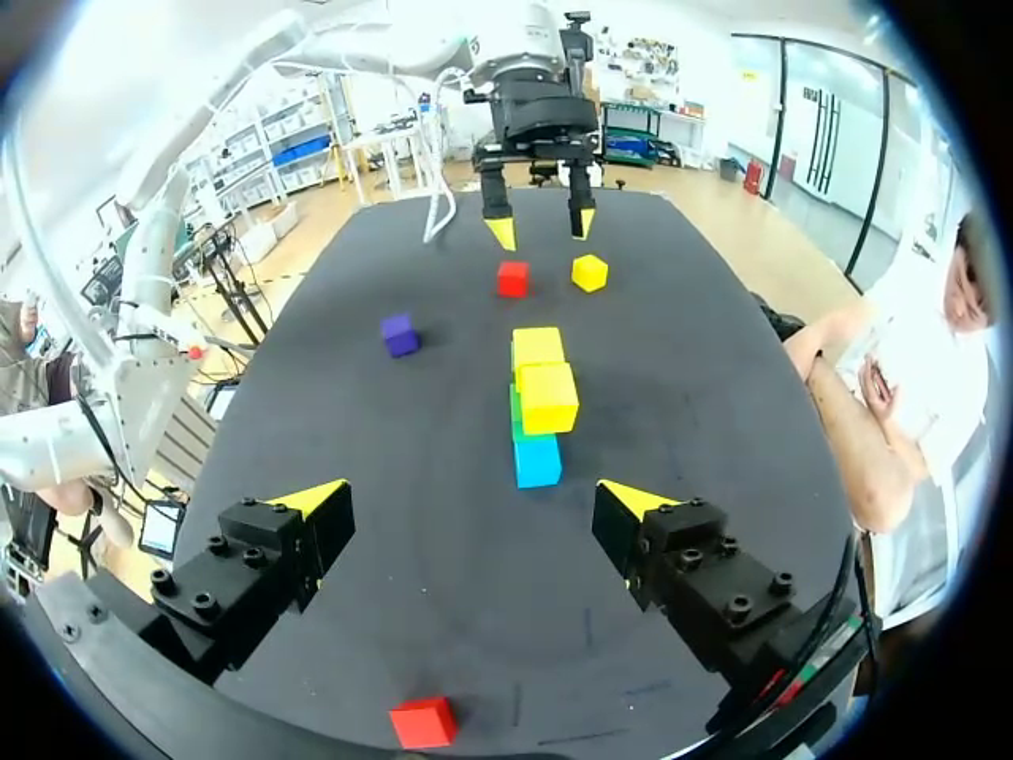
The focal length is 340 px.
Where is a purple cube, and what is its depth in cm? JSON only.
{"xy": [398, 336], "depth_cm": 32.1}
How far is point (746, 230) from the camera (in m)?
2.107
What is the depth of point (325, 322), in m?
0.391
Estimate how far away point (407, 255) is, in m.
0.474
